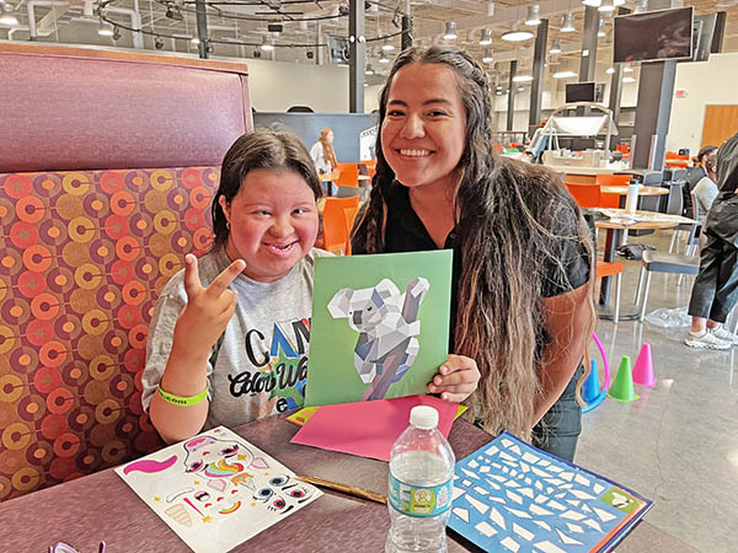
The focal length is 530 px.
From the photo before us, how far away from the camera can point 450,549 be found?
676 mm

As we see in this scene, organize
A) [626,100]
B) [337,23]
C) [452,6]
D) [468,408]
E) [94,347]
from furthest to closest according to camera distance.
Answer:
[626,100]
[337,23]
[452,6]
[94,347]
[468,408]

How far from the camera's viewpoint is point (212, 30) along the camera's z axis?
15.2m

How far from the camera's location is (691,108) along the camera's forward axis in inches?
624

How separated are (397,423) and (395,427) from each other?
11 mm

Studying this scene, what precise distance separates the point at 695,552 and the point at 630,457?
1.89m

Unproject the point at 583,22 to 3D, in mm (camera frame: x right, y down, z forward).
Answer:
(5548, -6566, 13586)

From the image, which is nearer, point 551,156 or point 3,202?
point 3,202

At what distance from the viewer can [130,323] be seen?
1.34 meters

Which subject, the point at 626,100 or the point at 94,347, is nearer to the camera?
the point at 94,347

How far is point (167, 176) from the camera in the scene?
1403 millimetres

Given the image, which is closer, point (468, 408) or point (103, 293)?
point (468, 408)

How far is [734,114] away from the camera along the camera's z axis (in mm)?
14945

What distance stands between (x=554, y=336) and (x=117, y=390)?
113cm

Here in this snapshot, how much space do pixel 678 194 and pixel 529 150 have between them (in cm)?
266

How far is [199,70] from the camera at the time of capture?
1455 mm

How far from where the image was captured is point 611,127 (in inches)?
224

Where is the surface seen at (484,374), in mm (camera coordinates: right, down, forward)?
(274, 233, 1254)

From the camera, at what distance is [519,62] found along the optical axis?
21438mm

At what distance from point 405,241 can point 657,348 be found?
10.3 ft

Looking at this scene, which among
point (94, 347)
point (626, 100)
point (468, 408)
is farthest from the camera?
point (626, 100)

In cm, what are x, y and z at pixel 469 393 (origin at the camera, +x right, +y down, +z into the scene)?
(20, 23, 102)

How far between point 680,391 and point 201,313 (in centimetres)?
318
